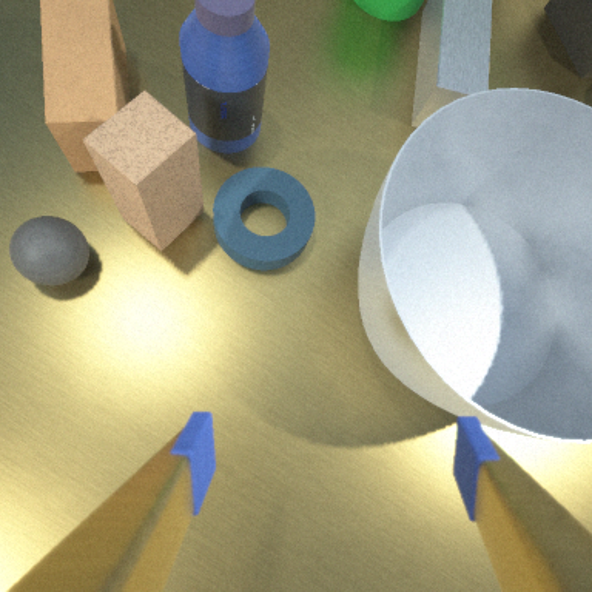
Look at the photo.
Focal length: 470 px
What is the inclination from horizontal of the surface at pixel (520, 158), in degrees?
80
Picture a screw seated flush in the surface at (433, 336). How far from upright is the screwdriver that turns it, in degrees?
0
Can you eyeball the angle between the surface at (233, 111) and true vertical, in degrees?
0
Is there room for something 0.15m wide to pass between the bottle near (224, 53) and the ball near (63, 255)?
No.
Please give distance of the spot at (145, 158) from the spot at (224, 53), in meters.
0.08
